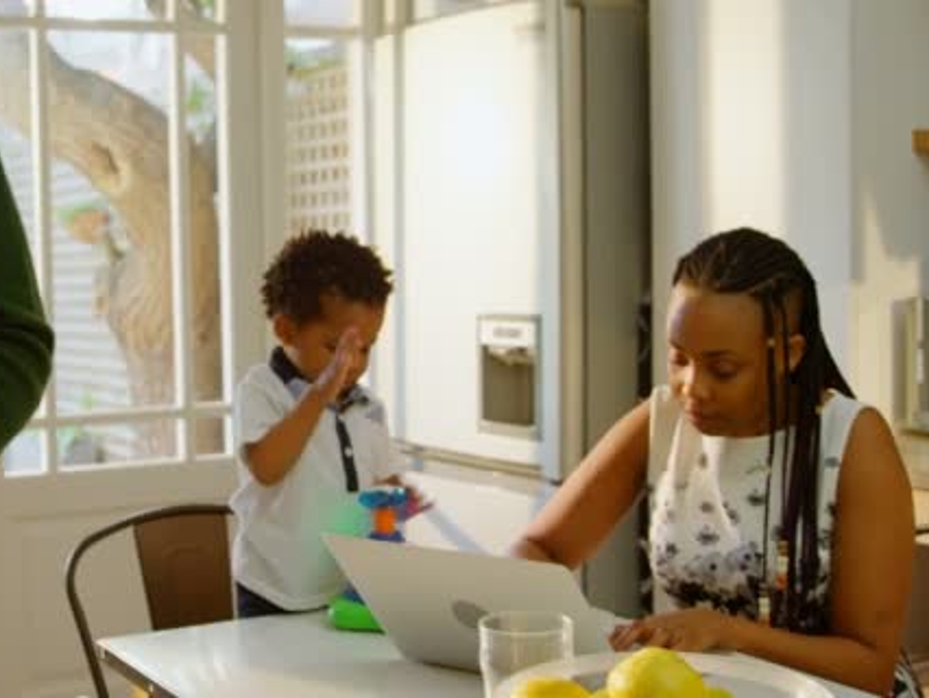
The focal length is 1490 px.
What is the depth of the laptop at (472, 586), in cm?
154.7
